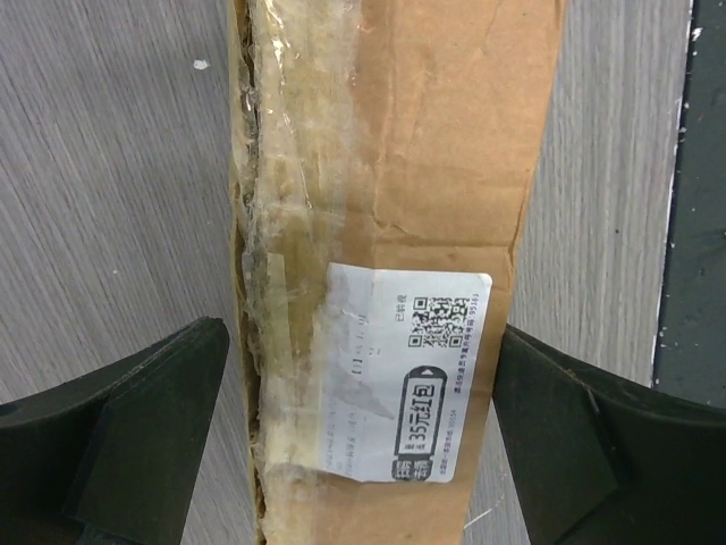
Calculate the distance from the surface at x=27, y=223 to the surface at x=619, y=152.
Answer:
25 cm.
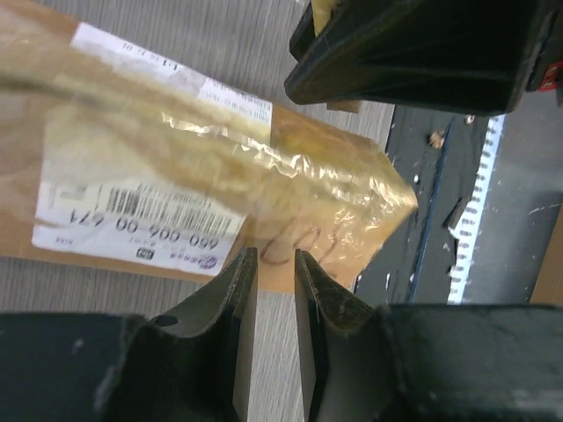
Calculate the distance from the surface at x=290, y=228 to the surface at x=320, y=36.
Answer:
8 cm.
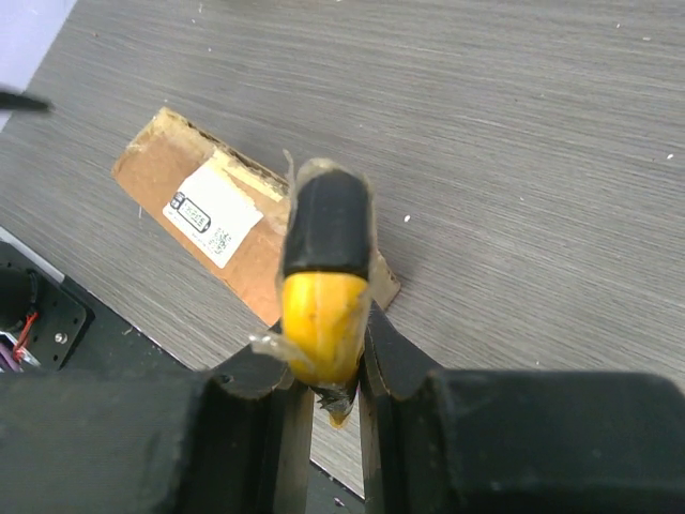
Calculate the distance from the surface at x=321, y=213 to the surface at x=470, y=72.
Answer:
32 cm.
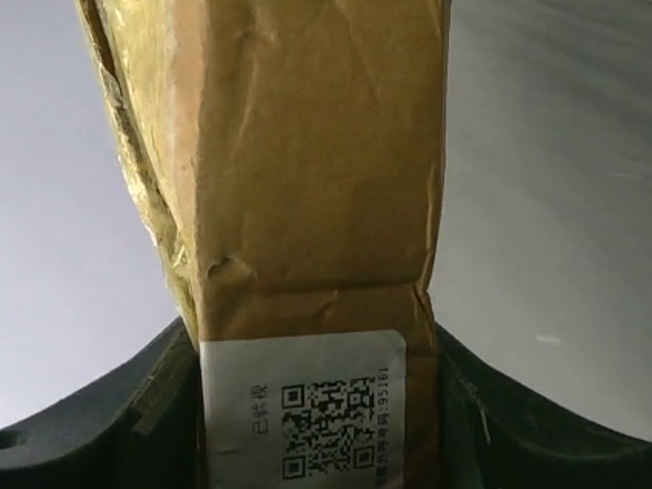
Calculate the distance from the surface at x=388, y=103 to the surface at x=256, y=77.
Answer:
2 cm.
